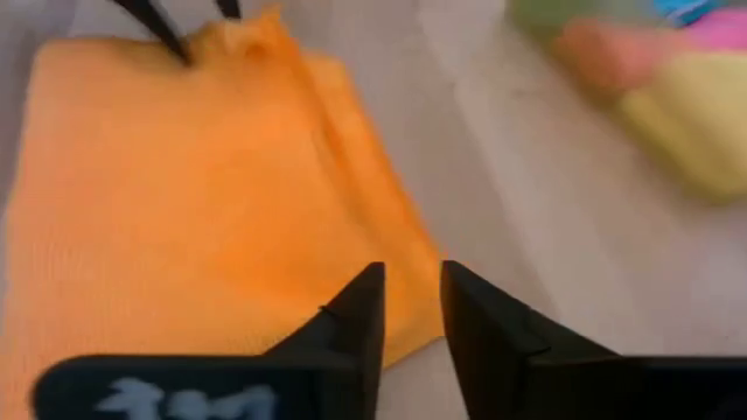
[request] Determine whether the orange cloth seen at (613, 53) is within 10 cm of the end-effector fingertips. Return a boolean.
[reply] False
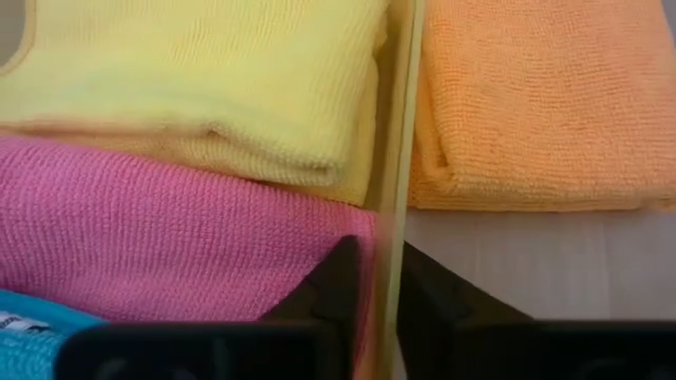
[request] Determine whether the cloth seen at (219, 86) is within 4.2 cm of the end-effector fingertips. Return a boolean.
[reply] False
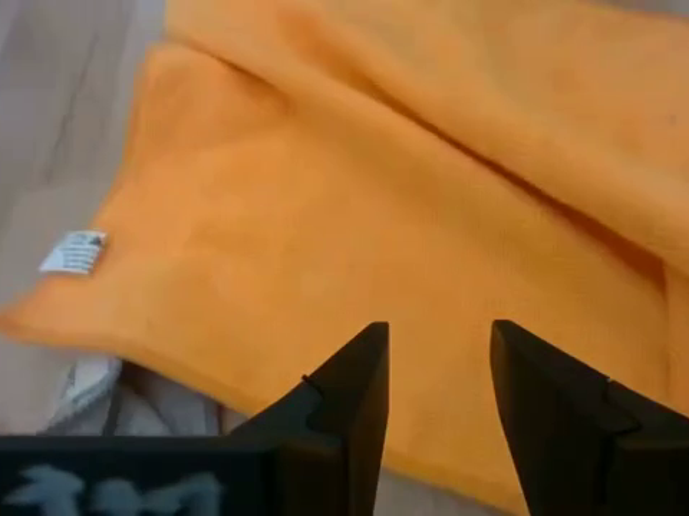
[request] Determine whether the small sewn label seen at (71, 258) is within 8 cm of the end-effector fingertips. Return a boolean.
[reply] False
